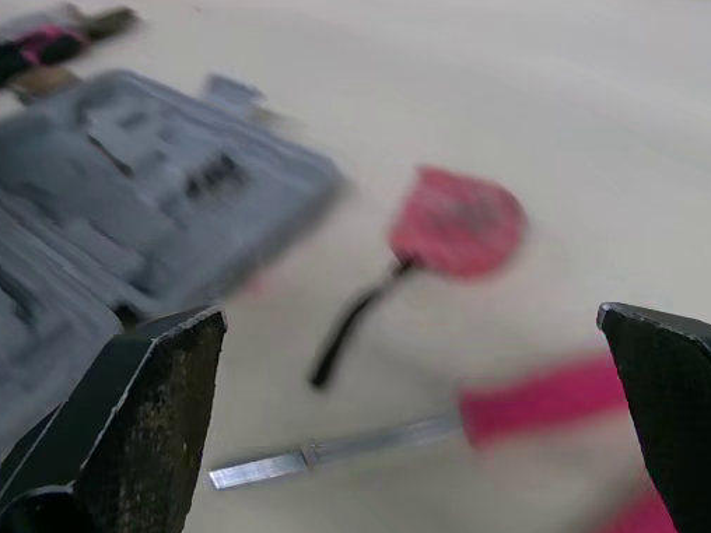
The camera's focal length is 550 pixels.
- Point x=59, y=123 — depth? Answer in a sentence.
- The distance between the lens and point x=59, y=123 is 0.341 meters.
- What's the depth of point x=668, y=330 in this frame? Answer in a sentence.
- Point x=668, y=330 lies at roughly 0.081 meters from the camera.
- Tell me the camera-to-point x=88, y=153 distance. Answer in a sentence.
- Point x=88, y=153 is at a depth of 0.323 meters.
